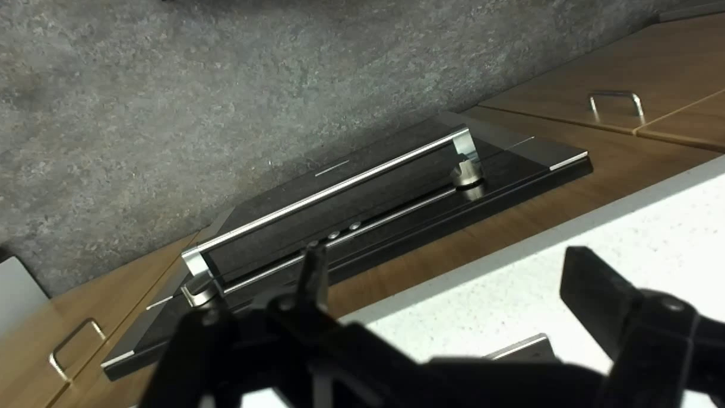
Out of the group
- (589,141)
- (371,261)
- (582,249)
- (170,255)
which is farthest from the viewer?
(170,255)

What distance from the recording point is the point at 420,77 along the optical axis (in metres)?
1.14

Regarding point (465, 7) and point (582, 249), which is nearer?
point (582, 249)

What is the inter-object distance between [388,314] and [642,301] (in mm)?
240

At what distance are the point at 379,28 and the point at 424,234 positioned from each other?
2.586ft

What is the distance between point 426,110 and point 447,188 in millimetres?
660

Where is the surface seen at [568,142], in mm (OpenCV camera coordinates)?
(268, -80, 570)

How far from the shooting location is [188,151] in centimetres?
117.8

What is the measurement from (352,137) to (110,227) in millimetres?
737

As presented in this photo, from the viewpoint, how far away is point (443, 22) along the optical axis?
3.623 feet

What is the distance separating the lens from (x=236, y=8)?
42.39 inches

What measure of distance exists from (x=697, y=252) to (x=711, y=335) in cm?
27.8

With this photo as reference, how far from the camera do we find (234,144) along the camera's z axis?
1176 millimetres

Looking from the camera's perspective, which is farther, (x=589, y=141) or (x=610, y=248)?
(x=589, y=141)

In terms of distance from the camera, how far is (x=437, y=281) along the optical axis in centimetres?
35.7

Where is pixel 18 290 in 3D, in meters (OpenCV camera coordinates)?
(-0.944, 0.236, 1.187)

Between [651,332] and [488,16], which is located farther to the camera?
[488,16]

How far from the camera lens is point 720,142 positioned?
1.300 feet

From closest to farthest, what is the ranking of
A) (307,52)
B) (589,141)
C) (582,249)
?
1. (582,249)
2. (589,141)
3. (307,52)

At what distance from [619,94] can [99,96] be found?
3.840ft

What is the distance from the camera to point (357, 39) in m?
1.11

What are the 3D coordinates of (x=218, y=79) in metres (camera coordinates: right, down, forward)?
(-0.374, -0.323, 1.125)

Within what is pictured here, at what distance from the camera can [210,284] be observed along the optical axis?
0.55 meters
